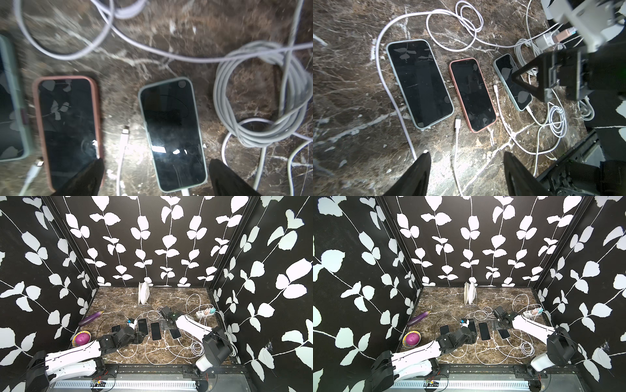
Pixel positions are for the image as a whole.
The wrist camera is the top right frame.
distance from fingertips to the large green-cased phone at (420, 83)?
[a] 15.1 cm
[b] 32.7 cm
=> [a] 15.1 cm
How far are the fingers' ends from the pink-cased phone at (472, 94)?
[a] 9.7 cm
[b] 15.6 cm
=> [b] 15.6 cm
